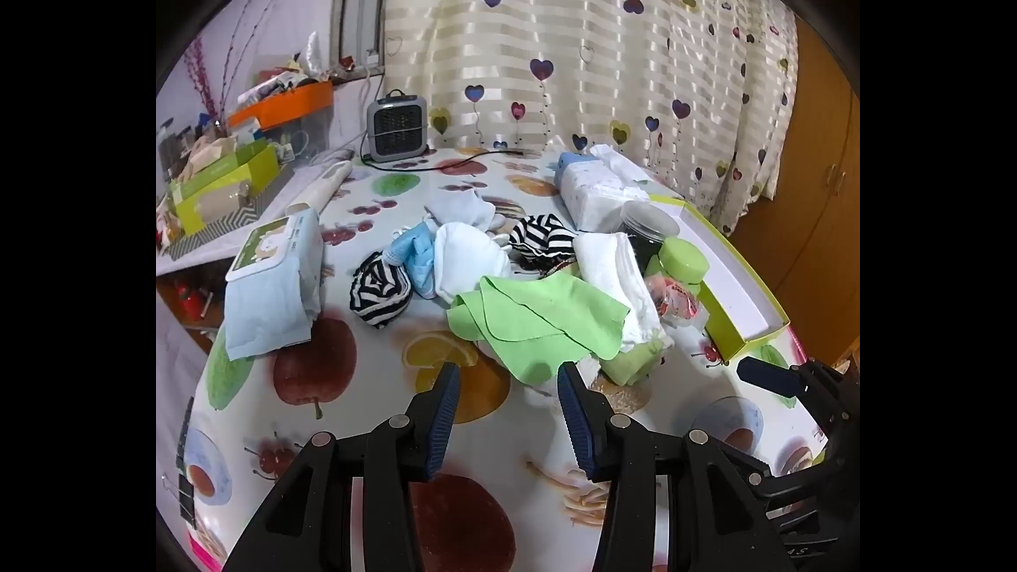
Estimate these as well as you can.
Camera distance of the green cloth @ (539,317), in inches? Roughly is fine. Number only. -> 6
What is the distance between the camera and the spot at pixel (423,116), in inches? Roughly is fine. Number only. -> 17
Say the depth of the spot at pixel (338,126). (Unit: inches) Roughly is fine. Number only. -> 22
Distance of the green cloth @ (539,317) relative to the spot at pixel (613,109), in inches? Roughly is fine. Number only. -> 30
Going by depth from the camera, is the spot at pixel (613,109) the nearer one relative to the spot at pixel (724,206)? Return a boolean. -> true
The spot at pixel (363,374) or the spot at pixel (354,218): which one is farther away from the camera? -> spot at pixel (354,218)
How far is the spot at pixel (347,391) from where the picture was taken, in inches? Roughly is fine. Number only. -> 6
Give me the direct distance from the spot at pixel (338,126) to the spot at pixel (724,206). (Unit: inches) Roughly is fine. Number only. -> 55
